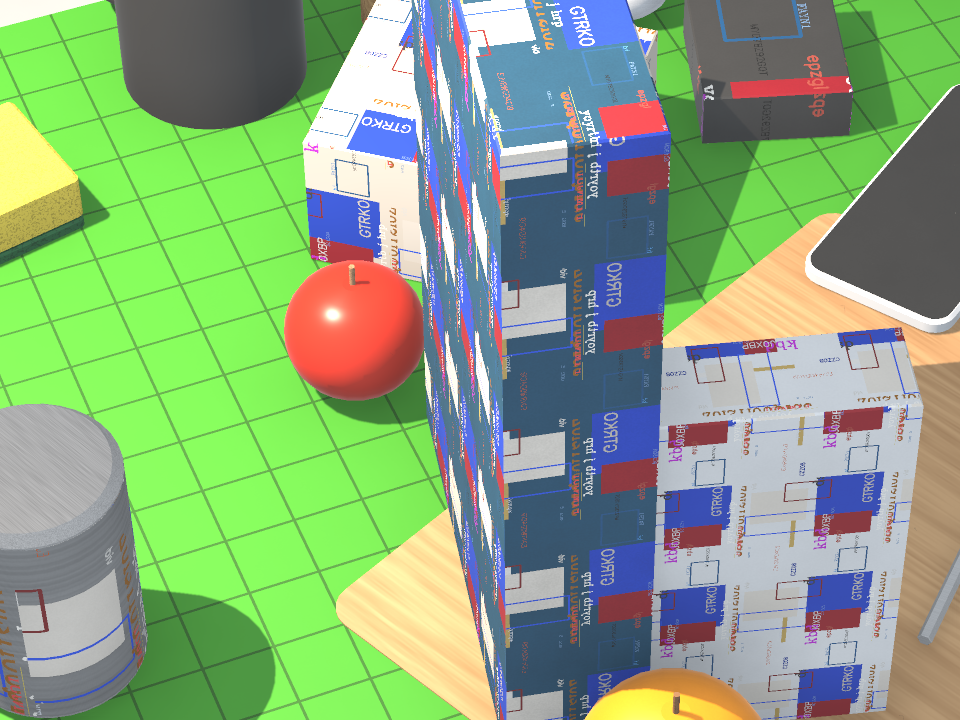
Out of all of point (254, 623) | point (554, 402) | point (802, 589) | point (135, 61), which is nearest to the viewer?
point (554, 402)

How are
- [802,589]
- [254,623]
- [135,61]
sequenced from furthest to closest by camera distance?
[135,61], [254,623], [802,589]

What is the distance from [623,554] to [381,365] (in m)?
0.22

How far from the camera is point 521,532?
115.7cm

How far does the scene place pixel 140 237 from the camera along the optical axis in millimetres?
1464

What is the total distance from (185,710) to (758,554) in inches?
9.62

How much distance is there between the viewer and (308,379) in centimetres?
137.2

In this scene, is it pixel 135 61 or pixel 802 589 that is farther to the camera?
pixel 135 61

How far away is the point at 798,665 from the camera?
124.3 centimetres

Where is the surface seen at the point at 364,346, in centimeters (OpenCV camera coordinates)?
(-4.8, -0.6, 135.3)

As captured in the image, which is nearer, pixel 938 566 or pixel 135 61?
pixel 938 566

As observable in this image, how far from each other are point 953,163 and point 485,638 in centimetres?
35.9

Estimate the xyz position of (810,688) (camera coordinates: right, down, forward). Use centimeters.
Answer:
(12.8, 12.8, 125.4)

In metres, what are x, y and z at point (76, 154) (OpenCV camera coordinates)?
(-0.188, -0.096, 1.504)

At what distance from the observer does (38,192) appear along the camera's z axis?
1440 mm

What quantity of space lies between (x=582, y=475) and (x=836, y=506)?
0.333 feet

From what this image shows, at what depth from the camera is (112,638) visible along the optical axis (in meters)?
1.25

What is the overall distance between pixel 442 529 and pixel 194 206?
229 mm

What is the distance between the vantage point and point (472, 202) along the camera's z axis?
3.653ft

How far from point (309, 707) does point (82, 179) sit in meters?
0.33

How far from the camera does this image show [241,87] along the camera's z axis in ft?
4.92

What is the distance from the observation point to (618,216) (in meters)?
1.05
